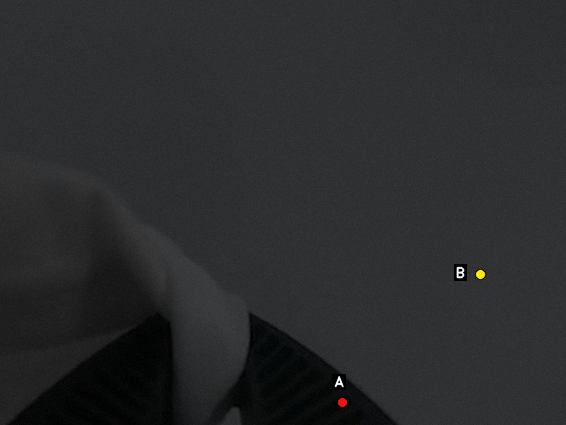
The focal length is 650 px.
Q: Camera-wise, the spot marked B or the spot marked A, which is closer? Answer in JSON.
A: {"estimate": "spot marked A"}
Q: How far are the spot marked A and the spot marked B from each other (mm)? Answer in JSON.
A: {"estimate_mm": 227}
